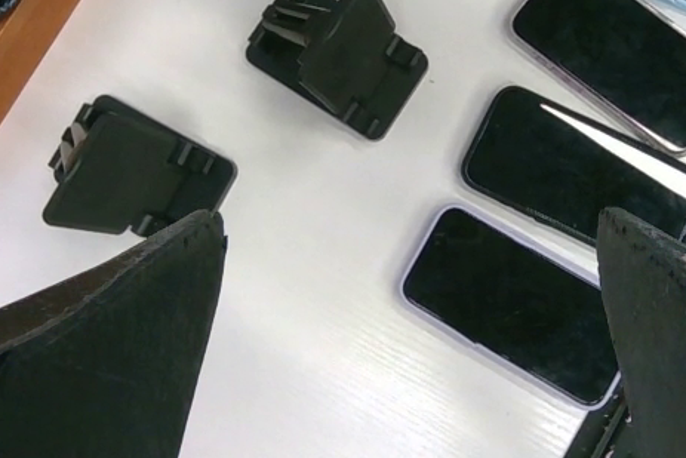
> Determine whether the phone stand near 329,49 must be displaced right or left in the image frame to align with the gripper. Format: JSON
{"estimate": "right"}
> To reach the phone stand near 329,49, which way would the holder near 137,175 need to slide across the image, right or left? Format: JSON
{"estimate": "right"}
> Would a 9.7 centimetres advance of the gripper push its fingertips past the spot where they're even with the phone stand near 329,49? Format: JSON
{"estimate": false}
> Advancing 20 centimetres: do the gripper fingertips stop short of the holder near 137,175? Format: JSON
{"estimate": false}
